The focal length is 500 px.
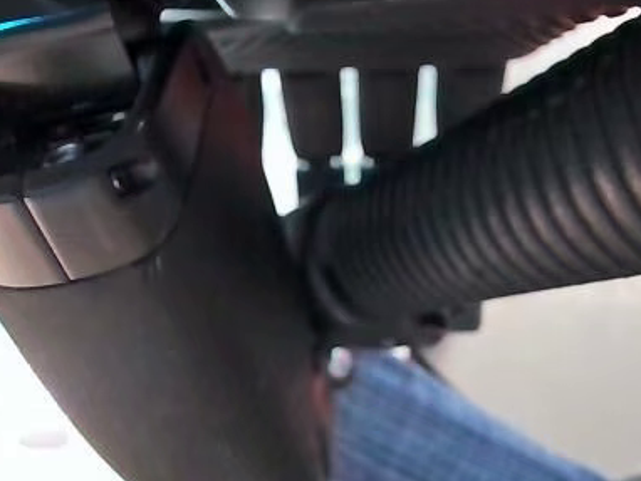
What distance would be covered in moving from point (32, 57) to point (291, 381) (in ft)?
0.202

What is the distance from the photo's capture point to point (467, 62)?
83 millimetres

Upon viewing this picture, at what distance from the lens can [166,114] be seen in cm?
5.9

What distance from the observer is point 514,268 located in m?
0.083

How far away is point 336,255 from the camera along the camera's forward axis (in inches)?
3.91

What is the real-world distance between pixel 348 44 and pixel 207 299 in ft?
0.143

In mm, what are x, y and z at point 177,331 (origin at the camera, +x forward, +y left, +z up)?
(69, 19, -12)

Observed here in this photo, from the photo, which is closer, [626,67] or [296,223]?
[626,67]

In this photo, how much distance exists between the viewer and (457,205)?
3.28 inches

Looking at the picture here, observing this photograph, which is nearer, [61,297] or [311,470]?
[61,297]

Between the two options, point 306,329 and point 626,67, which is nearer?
point 626,67

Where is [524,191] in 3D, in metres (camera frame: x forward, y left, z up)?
(0.076, -0.031, 0.007)

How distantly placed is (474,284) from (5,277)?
7.1cm

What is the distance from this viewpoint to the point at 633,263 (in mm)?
74

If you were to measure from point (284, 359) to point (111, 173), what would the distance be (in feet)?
0.145

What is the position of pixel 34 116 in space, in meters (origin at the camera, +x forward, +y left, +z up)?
(0.060, 0.034, 0.015)

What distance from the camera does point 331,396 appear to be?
0.115 meters

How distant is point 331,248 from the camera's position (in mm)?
99

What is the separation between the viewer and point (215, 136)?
68 mm

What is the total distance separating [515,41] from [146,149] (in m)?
0.053

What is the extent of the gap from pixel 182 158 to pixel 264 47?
0.029 meters
